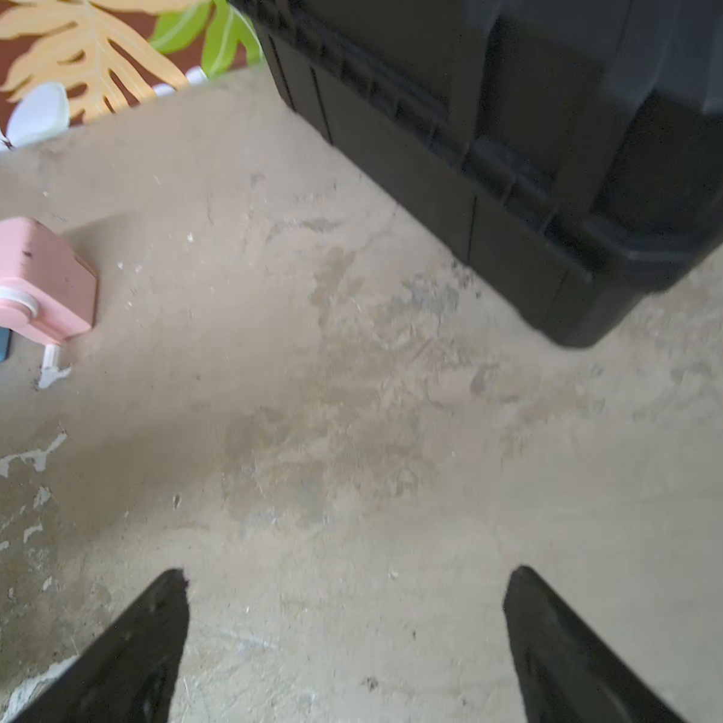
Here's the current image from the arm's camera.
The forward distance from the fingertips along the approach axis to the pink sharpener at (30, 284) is 23 centimeters.
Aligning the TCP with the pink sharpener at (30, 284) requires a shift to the left.
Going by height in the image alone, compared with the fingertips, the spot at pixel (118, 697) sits lower.
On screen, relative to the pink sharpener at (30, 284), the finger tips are lower.
